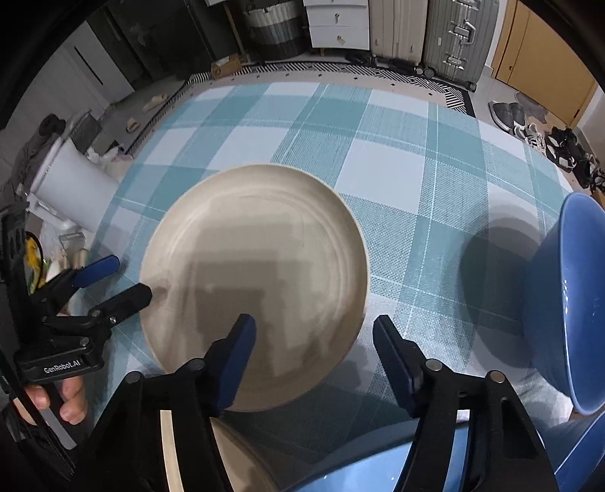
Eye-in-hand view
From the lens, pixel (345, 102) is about 8.5 inches away.
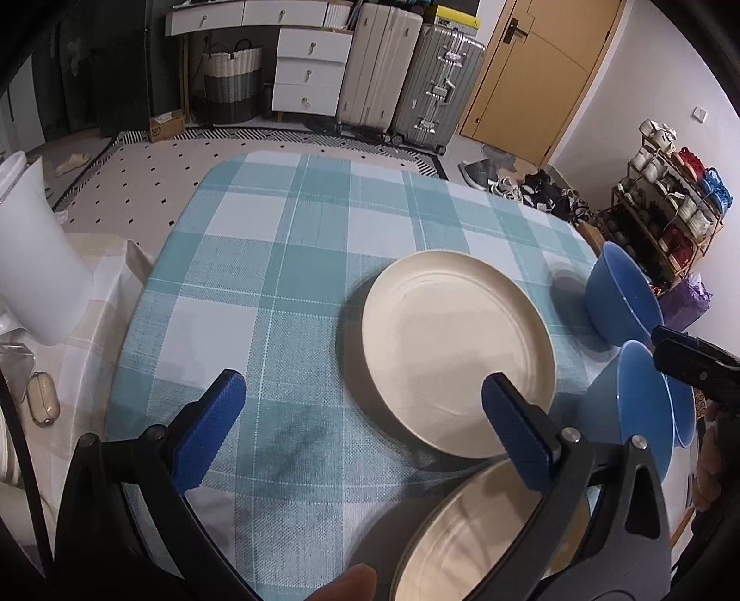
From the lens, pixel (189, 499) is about 4.8 inches away.
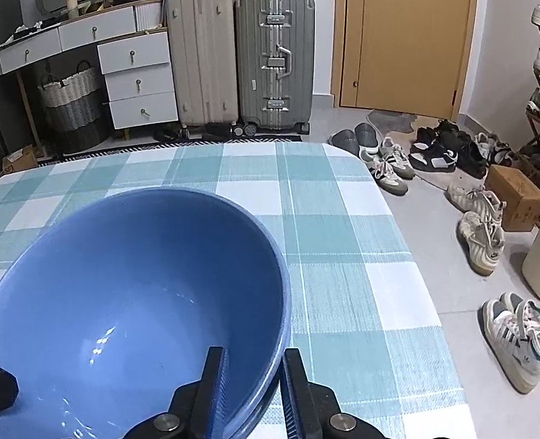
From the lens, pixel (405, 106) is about 79.0 inches away.
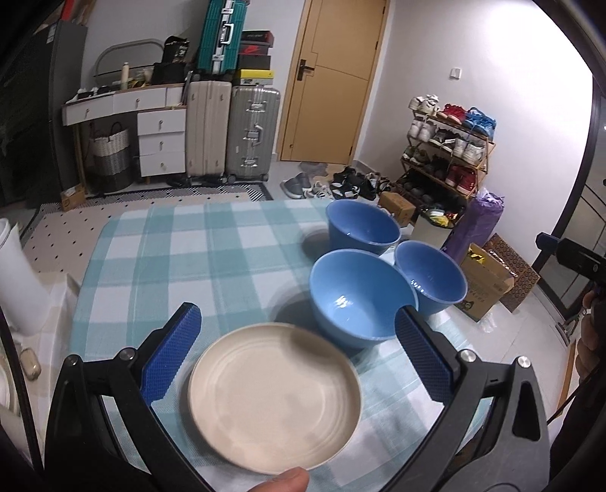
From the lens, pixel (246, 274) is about 15.8 inches away.
